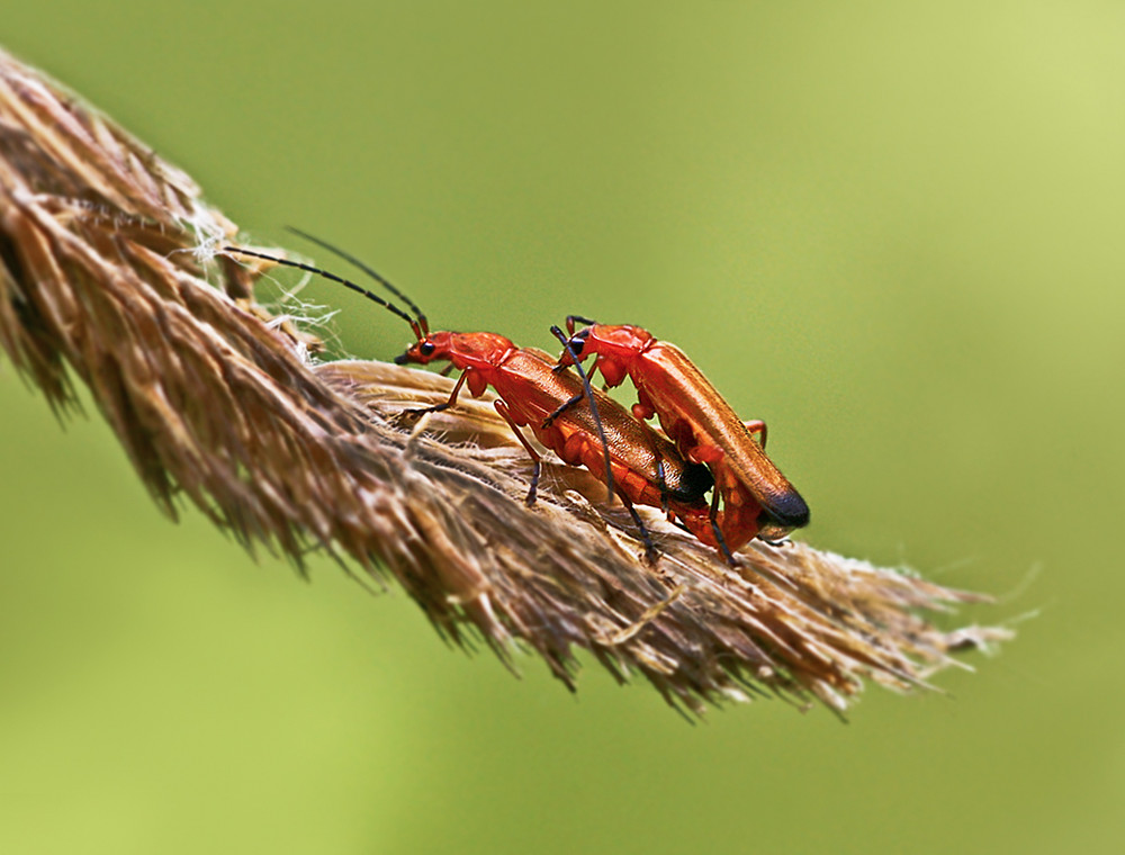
Along the camera's viewing axis, the pair of mating beetles is 0.031 m out.
In this image, the depth of the red soldier beetle at [554, 410] is roughly 0.031 m.
Measured from the camera, the point at [776, 617] is 0.030 m away.
